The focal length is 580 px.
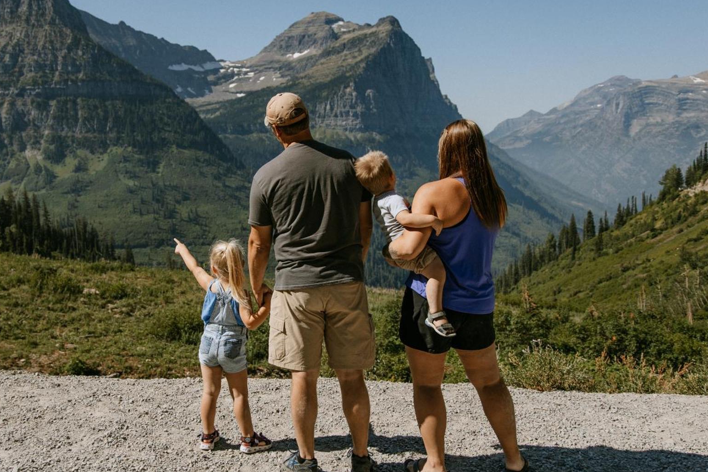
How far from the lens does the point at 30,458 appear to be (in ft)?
20.4

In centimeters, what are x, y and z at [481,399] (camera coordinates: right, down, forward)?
(121, 157, 572)

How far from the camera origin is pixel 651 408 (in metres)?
8.43

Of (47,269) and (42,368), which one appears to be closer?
(42,368)

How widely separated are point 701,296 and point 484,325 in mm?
46938

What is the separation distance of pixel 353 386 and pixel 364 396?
178 mm

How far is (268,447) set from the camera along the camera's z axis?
6716 mm

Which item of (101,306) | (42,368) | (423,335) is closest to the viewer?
(423,335)

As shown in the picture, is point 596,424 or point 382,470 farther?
point 596,424

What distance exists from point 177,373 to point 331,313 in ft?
21.1

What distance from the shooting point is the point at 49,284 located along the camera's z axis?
1581cm

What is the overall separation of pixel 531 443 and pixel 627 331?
23.4 ft

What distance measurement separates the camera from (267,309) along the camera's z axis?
20.6 ft

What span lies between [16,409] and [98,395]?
3.52 ft

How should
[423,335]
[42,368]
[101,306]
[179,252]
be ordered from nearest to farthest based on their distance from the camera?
[423,335] → [179,252] → [42,368] → [101,306]

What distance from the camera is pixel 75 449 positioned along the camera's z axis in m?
6.49

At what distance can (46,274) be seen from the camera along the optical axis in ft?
54.3

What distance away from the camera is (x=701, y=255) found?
75.4m

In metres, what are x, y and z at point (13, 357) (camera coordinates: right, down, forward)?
(-6.69, 2.39, 10.96)

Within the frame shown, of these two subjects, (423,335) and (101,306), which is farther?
(101,306)

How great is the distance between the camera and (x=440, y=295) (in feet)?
17.6

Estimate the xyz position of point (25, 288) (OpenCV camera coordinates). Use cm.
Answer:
(-910, 147, 1543)

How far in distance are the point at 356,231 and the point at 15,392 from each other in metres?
6.07
